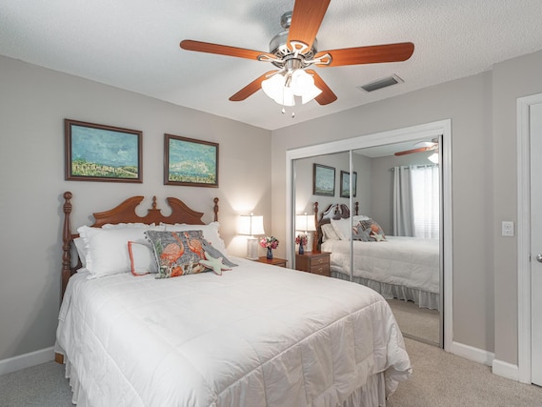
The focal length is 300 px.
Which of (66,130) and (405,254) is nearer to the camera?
(66,130)

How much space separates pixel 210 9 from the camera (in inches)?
69.9

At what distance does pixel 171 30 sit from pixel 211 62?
0.45m

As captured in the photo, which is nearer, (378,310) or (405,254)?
(378,310)

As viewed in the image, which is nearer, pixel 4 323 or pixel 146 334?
pixel 146 334

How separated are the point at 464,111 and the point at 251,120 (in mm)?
2366

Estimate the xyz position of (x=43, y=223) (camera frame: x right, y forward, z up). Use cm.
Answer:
(-192, 247, -17)

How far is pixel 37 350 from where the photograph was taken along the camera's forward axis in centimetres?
243

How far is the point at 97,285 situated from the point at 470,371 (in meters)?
2.95

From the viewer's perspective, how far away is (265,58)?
5.75 ft

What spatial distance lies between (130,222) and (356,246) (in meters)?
2.47

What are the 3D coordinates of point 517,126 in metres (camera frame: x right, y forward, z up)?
(1.90, 2.35, 0.59)

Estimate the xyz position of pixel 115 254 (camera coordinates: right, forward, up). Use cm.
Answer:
(-124, 235, -41)

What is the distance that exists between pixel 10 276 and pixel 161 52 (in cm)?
213

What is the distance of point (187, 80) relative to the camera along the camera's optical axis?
2733mm

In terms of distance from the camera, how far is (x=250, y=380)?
1.15 m

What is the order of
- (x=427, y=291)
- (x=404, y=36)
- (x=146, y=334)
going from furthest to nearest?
(x=427, y=291) > (x=404, y=36) > (x=146, y=334)

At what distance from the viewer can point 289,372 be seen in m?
1.32

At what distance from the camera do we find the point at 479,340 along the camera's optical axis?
2615 mm

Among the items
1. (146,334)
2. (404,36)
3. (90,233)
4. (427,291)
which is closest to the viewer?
(146,334)

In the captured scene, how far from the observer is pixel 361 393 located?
1806 millimetres

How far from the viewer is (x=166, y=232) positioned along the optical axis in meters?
2.57

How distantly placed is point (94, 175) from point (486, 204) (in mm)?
3479
